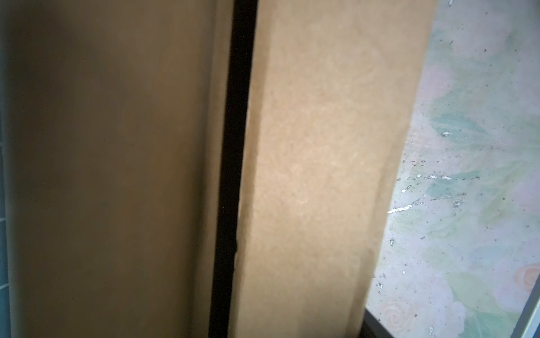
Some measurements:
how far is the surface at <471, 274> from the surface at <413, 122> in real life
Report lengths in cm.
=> Somewhere around 16 cm.
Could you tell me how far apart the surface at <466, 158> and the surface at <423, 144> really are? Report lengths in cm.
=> Looks like 4 cm.
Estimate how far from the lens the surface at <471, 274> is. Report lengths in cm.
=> 20 cm or so.
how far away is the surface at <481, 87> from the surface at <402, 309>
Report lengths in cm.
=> Best guess: 23 cm.
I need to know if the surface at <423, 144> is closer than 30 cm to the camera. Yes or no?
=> Yes
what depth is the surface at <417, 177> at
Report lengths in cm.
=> Depth: 20 cm.
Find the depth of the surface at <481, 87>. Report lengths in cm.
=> It's 18 cm away.
